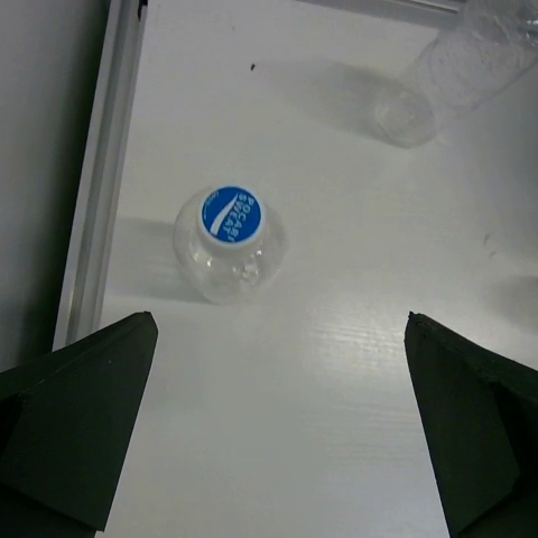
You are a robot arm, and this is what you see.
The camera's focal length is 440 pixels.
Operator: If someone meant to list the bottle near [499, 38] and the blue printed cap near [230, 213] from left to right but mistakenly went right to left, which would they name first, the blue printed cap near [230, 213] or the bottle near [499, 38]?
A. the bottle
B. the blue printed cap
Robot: A
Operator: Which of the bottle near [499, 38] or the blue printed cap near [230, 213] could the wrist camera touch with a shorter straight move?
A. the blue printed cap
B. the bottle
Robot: A
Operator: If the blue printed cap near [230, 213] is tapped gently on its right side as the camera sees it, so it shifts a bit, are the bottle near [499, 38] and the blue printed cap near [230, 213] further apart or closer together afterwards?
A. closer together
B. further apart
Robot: B
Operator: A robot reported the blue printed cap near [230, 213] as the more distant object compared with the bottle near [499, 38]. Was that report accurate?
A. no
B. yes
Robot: A
